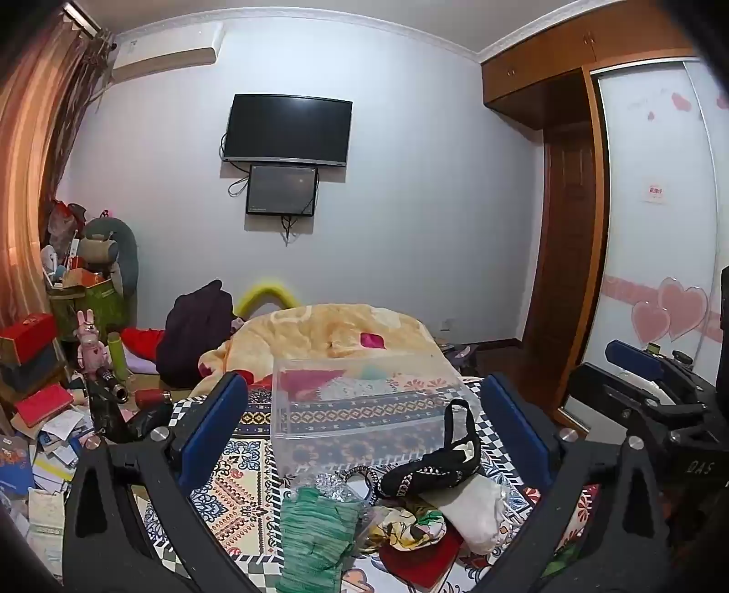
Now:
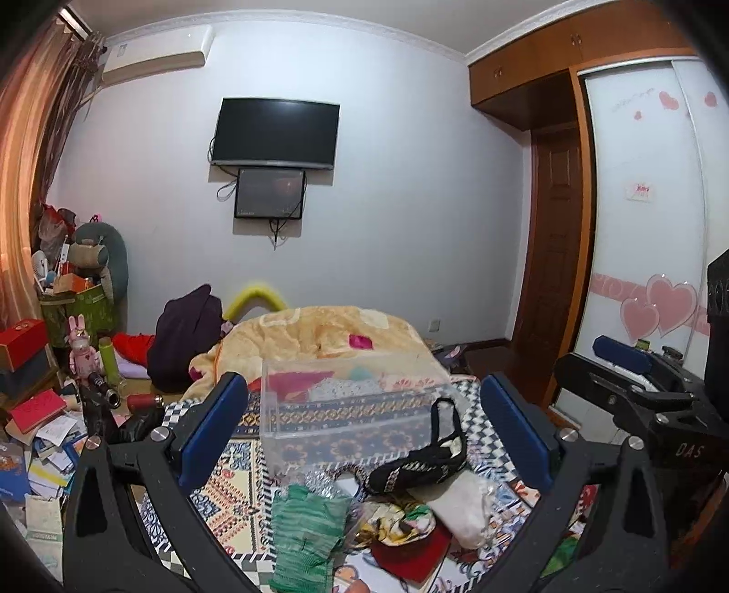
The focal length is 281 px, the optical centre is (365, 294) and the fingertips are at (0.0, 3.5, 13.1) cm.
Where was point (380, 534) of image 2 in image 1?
[391, 539]
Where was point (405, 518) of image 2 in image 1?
[417, 523]
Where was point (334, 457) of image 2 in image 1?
[345, 459]
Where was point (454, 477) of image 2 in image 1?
[467, 481]
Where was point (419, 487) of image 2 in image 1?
[431, 491]
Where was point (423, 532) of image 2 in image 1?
[435, 537]
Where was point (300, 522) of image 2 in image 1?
[310, 525]
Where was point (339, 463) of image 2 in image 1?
[350, 464]
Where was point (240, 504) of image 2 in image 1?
[248, 505]
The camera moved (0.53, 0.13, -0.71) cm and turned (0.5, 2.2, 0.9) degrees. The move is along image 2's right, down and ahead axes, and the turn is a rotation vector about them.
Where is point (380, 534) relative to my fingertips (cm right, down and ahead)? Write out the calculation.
Same point in image 1: (391, 539)
Lens distortion: too large to triangulate
Depth ≈ 16.7 cm
Right of the camera ≈ 1.2 cm
Down from the camera ≈ 19.7 cm
Offset = (right, down, depth) - fingertips = (1.2, 19.7, 16.7) - (0.0, 3.5, 13.1) = (1.2, 16.2, 3.6) cm
Would closing now pinch that exact spot? no
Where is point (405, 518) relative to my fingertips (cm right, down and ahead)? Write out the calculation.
Same point in image 1: (417, 523)
Lens distortion: too large to triangulate
Depth ≈ 18.0 cm
Right of the camera ≈ 3.4 cm
Down from the camera ≈ 19.0 cm
Offset = (right, down, depth) - fingertips = (3.4, 19.0, 18.0) - (0.0, 3.5, 13.1) = (3.4, 15.5, 4.9) cm
Would closing now pinch that exact spot? no
